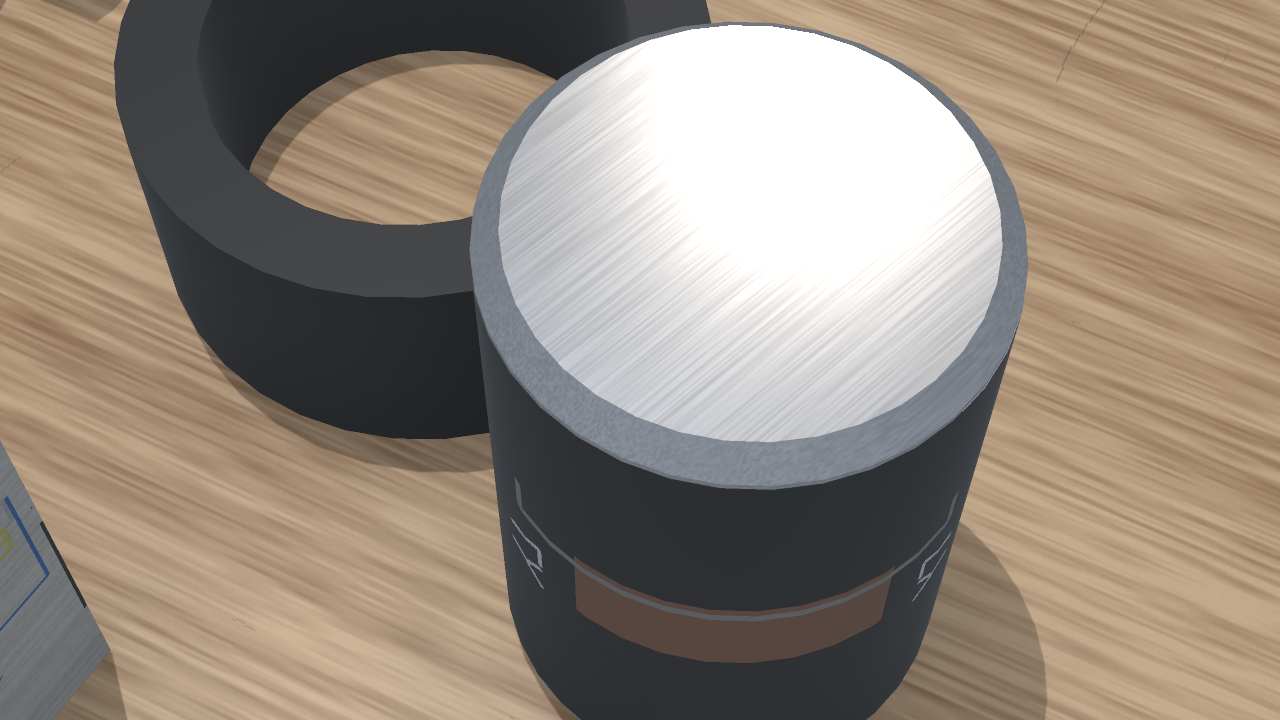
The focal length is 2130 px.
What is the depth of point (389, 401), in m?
0.375
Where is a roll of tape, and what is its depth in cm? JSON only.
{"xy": [299, 268], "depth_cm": 34.9}
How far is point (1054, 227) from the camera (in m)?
0.412
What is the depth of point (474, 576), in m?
0.373
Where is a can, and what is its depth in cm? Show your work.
Position in the image: (738, 368)
Edges: (482, 371), (1004, 371)
Apparent span = 1004 - 482 = 522 px
True span ≈ 6.9 cm
Depth = focal length · true span / apparent span = 2130 · 6.9 / 522 = 28.2 cm
